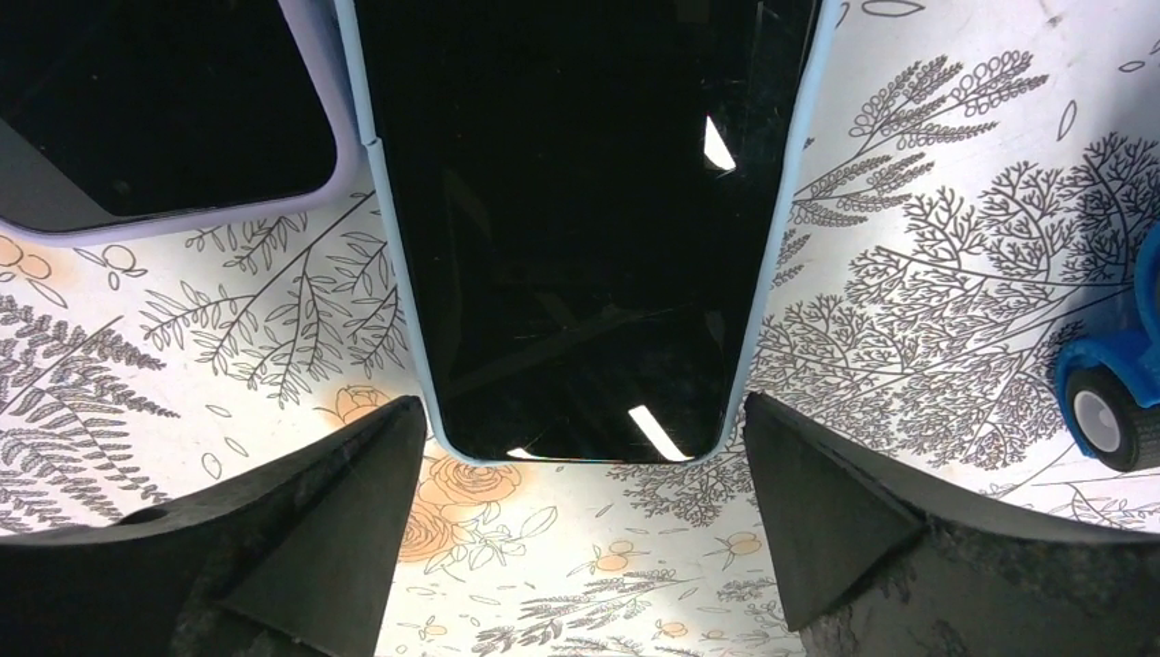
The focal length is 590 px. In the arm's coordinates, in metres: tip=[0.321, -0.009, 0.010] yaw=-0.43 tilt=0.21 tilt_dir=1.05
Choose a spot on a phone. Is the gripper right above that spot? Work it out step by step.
Phone: pixel (582, 119)
Spot straight below the gripper: (582, 407)
Error right in the picture ≈ 0.001 m
Error up in the picture ≈ 0.074 m
Picture right, in the arm's axes = (cos(yaw), sin(yaw)) = (cos(-0.43), sin(-0.43)) = (0.909, -0.417)
Picture up, in the arm's axes = (-sin(yaw), cos(yaw)) = (0.417, 0.909)
Move = error right · picture right + error up · picture up = 0.001 · (0.909, -0.417) + 0.074 · (0.417, 0.909) = (0.032, 0.067) m
Goal = tip + move = (0.321, -0.009) + (0.032, 0.067) = (0.353, 0.058) m
Length of the move = √(0.032² + 0.067²) = 0.074 m
Lined up (within 0.02 m)? 0.074 ≥ 0.02, so no
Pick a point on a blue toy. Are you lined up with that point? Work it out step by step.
Blue toy: pixel (1110, 363)
Spot straight below the gripper: (582, 407)
Error right in the picture ≈ 0.117 m
Error up in the picture ≈ 0.020 m
Picture right, in the arm's axes = (cos(yaw), sin(yaw)) = (cos(-0.43), sin(-0.43)) = (0.909, -0.417)
Picture up, in the arm's axes = (-sin(yaw), cos(yaw)) = (0.417, 0.909)
Move = error right · picture right + error up · picture up = 0.117 · (0.909, -0.417) + 0.020 · (0.417, 0.909) = (0.115, -0.031) m
Goal = tip + move = (0.321, -0.009) + (0.115, -0.031) = (0.436, -0.040) m
Length of the move = √(0.115² + (-0.031)²) = 0.119 m
Lined up (within 0.02 m)? 0.119 ≥ 0.02, so no
